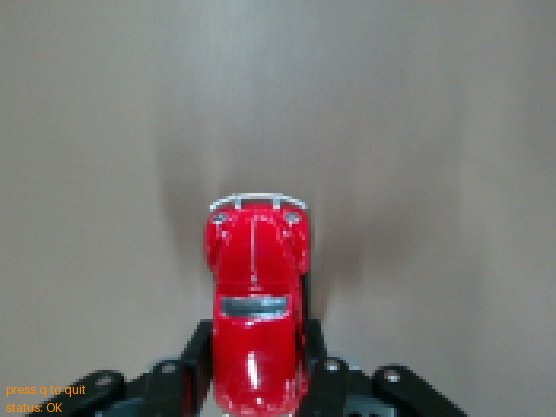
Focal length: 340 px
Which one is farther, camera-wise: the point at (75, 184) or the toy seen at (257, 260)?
The point at (75, 184).
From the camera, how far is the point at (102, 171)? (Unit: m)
0.160 meters.
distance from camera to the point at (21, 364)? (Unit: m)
0.177 meters.
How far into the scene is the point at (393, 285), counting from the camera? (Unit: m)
0.161 meters.
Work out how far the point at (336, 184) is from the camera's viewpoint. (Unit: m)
0.155 meters.
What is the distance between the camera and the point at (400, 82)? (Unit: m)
0.147 meters.
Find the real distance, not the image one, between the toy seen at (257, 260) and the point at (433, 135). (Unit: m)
0.095 meters.
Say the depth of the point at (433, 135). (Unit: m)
0.150 meters.
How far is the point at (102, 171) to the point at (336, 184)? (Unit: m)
0.111 meters.
